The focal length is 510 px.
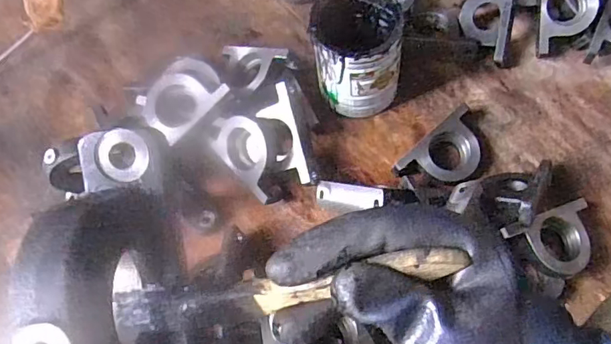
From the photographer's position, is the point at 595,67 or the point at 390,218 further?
the point at 595,67

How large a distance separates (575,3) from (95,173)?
77.2 centimetres

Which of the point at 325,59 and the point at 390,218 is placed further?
the point at 325,59

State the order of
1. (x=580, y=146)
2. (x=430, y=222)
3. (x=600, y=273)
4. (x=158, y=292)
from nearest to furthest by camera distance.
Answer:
(x=430, y=222)
(x=158, y=292)
(x=600, y=273)
(x=580, y=146)

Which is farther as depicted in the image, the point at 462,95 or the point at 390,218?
the point at 462,95

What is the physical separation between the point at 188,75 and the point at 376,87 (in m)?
0.266

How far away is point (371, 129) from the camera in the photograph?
795mm

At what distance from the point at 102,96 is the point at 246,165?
0.300 m

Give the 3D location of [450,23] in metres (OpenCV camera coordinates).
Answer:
(0.242, -0.244, 0.832)

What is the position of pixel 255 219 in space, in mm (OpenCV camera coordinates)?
(-67, 68, 742)

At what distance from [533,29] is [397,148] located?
0.316 meters

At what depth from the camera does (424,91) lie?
0.826 metres

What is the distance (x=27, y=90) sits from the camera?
894 millimetres

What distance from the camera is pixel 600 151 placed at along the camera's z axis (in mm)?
725

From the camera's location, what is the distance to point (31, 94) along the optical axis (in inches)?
35.11

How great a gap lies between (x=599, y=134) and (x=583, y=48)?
5.92 inches

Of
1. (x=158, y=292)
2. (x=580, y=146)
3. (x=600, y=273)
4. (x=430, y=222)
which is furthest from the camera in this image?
(x=580, y=146)

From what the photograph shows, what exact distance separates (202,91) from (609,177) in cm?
60.2

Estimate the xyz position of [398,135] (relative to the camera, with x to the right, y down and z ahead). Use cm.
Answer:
(14.5, -5.6, 78.2)

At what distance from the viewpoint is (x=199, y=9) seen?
93.8cm

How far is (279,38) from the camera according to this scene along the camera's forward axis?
88.2 centimetres

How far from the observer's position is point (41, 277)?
0.201 m

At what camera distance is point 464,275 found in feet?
0.734
